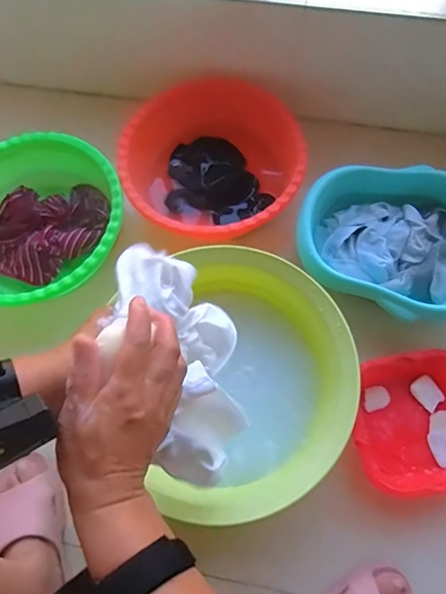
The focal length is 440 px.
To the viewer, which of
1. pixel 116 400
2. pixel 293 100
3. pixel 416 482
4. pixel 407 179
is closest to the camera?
pixel 116 400

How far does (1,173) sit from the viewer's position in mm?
776

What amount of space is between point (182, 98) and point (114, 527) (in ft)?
2.338

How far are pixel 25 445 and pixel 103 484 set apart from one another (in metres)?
0.056

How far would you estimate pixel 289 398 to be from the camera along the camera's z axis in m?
0.618

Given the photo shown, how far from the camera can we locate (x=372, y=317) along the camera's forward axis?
2.601 ft

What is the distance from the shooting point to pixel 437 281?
666 millimetres

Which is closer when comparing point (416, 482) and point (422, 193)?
point (416, 482)

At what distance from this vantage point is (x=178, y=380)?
357mm

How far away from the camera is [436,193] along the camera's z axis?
2.254 feet

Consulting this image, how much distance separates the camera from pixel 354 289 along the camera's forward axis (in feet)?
2.157

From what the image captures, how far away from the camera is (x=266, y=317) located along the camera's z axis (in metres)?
0.655

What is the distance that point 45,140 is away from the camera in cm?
77.3

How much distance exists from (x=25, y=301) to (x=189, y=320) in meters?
0.310

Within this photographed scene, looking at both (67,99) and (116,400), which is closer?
(116,400)

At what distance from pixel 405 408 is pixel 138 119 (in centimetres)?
64.5

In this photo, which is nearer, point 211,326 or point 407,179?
point 211,326

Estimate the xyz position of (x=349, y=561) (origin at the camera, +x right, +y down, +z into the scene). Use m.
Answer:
(0.200, 0.416, 0.684)

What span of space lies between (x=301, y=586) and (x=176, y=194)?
0.681 meters

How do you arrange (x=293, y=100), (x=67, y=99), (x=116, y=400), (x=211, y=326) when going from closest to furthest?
(x=116, y=400) → (x=211, y=326) → (x=293, y=100) → (x=67, y=99)

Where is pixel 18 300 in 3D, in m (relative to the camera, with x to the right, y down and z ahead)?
(-0.294, 0.004, 0.651)

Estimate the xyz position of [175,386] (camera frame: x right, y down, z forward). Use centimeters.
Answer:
(-3.7, 7.1, 35.3)

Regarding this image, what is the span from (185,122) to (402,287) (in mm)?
481
